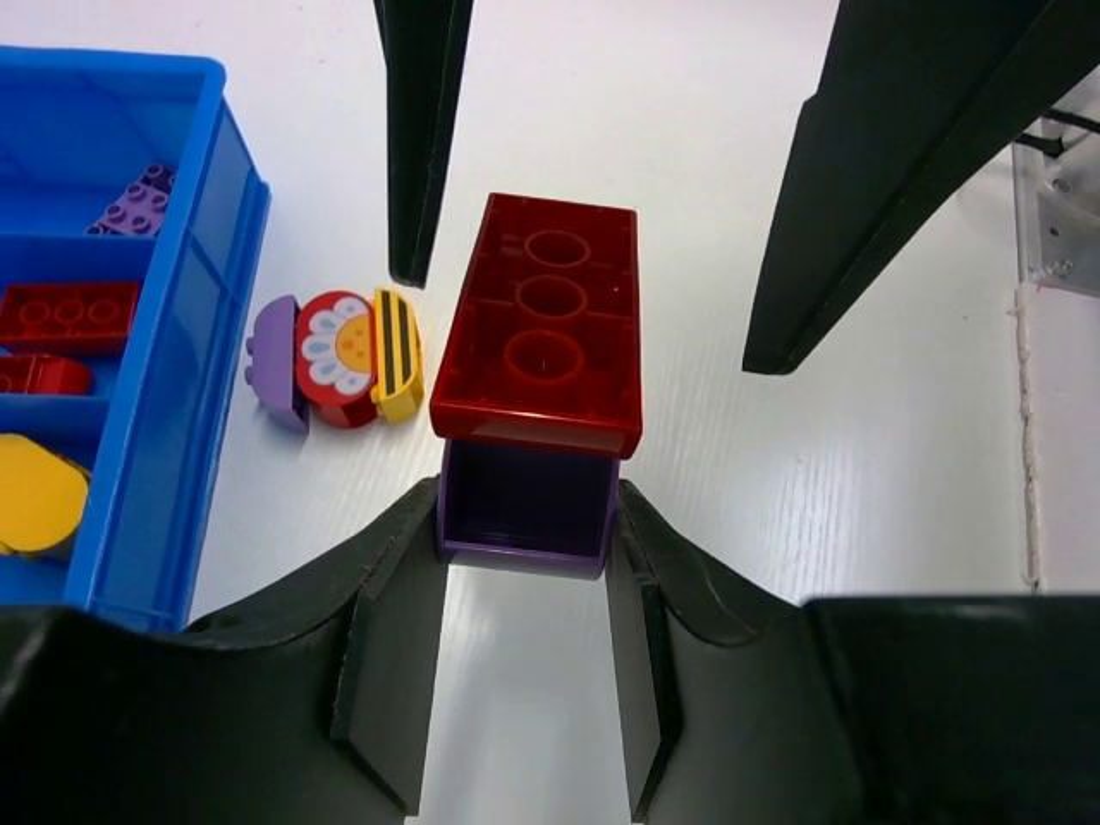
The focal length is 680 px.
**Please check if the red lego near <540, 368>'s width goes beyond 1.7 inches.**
no

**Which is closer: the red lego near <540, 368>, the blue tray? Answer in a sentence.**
The nearer one is the red lego.

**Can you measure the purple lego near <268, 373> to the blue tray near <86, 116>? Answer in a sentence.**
My estimate is 6.8 inches.

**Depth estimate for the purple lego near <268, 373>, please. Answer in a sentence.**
The camera is 12.6 inches from the purple lego near <268, 373>.

